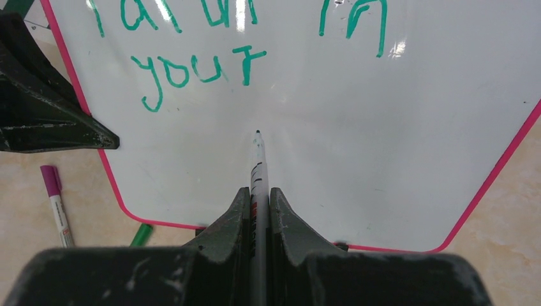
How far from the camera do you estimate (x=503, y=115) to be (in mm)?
189

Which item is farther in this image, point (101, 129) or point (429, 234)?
point (429, 234)

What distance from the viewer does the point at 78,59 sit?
20.8 cm

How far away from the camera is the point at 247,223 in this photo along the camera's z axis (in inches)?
3.63

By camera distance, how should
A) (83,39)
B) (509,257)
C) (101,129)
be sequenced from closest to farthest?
(83,39), (101,129), (509,257)

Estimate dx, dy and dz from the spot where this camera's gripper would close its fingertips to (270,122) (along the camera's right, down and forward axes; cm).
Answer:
(0.4, -4.6, 7.0)

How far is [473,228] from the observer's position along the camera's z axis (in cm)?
31.6

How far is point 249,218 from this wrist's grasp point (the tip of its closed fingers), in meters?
0.053

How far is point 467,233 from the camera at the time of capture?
0.315 m

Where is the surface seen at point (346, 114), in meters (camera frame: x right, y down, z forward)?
(0.057, -0.030, 0.206)

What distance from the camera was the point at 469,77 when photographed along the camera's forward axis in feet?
0.585

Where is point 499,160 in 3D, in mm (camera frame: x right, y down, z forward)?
(176, 4, 210)

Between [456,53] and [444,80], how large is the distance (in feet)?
0.059

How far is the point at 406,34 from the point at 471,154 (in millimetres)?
111

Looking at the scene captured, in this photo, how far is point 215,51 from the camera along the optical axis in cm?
19.2

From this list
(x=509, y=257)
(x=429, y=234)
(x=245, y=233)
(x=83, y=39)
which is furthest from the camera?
(x=509, y=257)

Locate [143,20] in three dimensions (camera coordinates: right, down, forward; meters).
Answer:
(-0.086, -0.092, 0.186)

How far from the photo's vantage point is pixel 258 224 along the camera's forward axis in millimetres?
99

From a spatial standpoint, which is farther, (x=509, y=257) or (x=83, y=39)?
(x=509, y=257)

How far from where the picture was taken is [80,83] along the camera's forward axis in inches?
8.67

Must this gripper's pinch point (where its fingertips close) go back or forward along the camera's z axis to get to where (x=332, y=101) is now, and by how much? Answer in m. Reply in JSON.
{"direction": "forward", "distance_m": 0.053}

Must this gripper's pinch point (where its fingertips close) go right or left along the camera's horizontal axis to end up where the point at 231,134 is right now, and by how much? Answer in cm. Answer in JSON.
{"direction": "left", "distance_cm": 2.9}

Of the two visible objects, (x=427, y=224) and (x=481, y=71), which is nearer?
(x=481, y=71)

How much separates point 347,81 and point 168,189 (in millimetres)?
198

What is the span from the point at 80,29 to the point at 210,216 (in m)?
0.197

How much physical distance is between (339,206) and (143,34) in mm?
216

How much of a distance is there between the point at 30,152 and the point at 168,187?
0.117 meters
